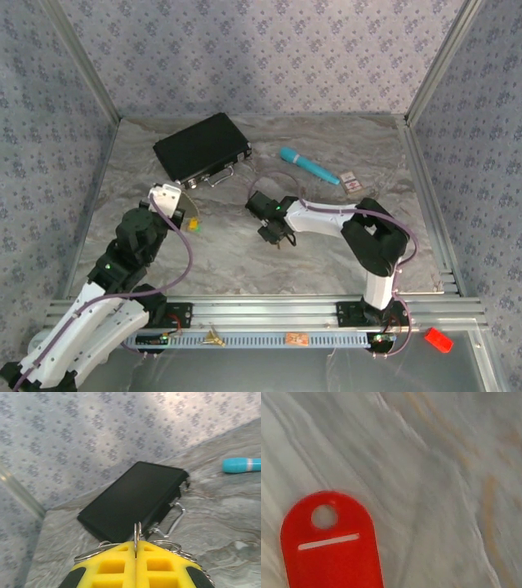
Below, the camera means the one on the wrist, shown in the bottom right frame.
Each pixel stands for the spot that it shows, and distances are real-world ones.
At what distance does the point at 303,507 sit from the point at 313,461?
0.011 meters

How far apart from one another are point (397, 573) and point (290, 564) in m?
0.027

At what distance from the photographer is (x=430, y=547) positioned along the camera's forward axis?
10.0cm

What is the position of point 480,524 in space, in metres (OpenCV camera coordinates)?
(0.022, 0.009, 0.102)

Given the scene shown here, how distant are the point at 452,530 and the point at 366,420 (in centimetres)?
3.5

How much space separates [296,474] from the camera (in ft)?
0.289

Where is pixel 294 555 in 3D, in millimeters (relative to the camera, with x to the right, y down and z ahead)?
(-23, 15, 90)

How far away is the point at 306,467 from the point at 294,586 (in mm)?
29

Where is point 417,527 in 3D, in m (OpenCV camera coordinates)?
(0.006, 0.009, 0.098)

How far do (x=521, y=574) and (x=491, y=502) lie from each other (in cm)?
2.3

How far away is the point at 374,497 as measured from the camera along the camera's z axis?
9.4cm

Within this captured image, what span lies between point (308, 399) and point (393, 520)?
3.5cm

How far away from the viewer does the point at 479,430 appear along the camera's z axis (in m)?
0.096

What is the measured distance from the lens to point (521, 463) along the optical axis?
10.0cm

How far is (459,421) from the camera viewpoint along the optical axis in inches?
3.70

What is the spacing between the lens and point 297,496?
89mm

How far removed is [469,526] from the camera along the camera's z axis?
3.98 inches

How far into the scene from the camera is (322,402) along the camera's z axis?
0.085 meters
